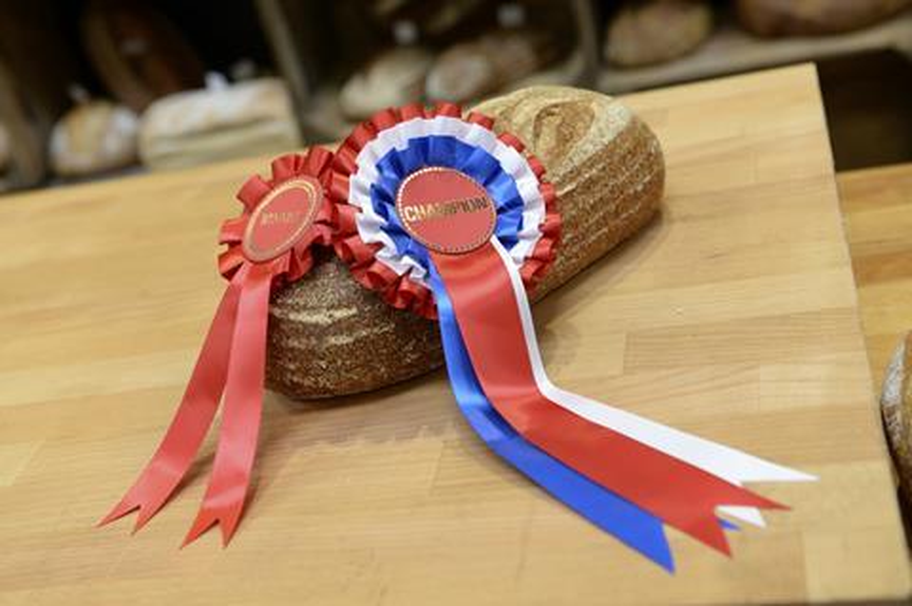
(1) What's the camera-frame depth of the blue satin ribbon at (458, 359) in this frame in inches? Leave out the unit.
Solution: 36.0
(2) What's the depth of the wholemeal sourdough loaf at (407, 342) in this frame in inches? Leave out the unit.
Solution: 37.5
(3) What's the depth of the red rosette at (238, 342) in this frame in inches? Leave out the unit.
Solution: 37.0
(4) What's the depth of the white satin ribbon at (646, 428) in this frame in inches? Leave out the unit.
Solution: 34.2
